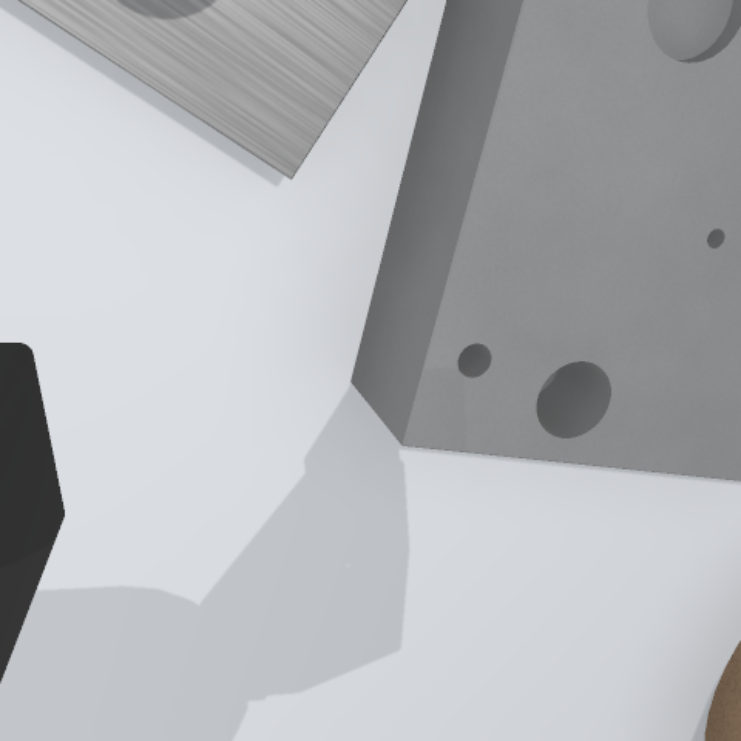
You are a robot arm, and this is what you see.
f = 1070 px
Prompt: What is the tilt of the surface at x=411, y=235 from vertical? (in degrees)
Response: 0°

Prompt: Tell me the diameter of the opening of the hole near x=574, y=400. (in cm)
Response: 2.1 cm

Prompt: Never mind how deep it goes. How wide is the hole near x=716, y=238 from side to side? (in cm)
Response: 0.5 cm

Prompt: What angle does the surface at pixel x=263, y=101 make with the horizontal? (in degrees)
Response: 0°

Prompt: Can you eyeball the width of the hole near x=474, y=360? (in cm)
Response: 0.9 cm

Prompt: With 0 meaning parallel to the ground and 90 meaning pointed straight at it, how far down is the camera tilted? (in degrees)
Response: 62°

